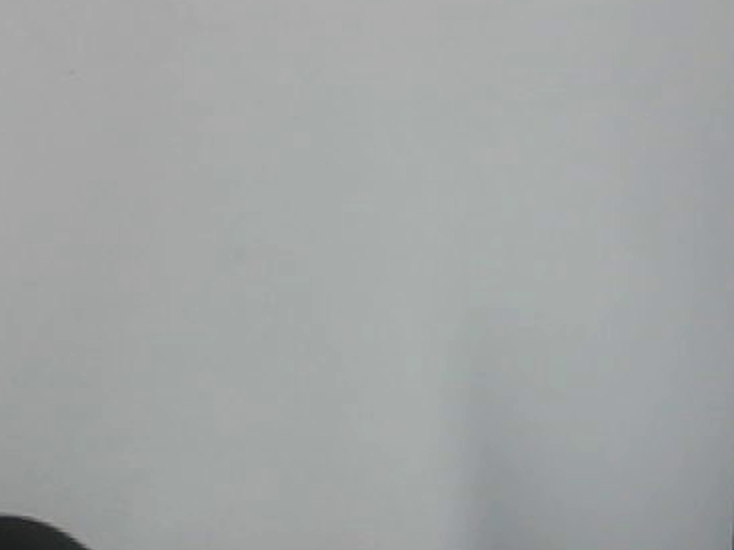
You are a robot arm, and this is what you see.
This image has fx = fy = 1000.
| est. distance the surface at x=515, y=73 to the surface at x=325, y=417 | 14 cm |
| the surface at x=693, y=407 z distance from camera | 34 cm |
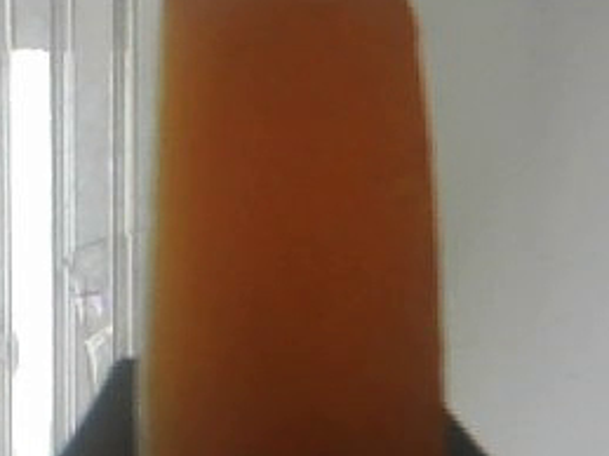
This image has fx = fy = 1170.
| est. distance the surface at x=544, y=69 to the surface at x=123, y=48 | 8 cm |
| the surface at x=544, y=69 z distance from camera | 21 cm |
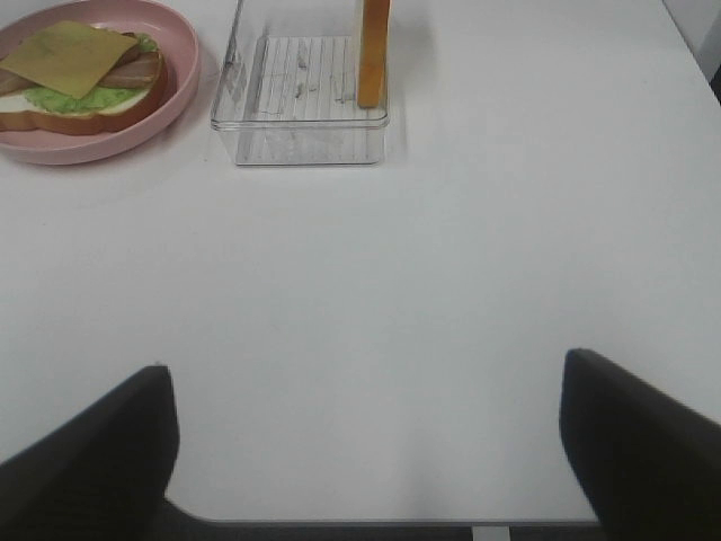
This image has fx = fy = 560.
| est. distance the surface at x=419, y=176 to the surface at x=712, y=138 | 24 cm |
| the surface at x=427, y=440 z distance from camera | 32 cm |
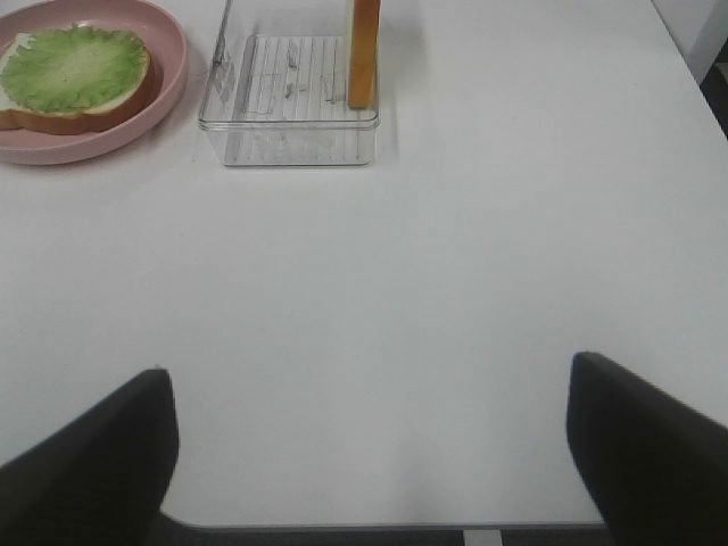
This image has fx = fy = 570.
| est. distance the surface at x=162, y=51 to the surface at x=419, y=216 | 30 cm |
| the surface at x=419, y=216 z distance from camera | 42 cm |
